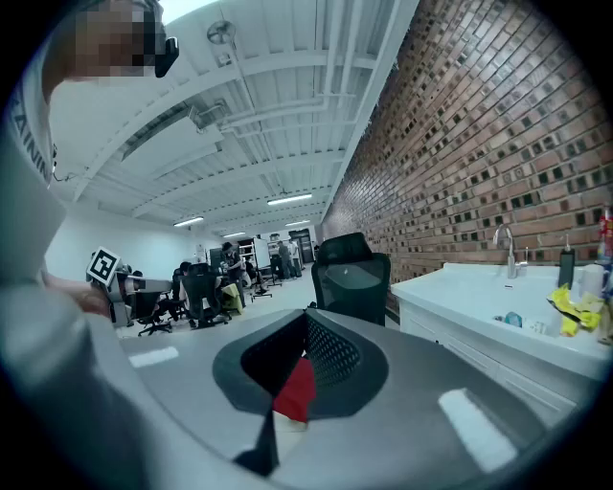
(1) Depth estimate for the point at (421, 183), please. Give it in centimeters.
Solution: 90.2 cm.
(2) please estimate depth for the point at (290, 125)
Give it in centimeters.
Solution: 140.8 cm.
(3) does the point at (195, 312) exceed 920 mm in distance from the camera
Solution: Yes.
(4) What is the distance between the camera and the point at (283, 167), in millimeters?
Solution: 2532 mm.
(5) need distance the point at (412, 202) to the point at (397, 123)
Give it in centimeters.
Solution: 70.7 cm.
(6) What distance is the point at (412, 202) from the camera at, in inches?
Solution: 41.9 in.
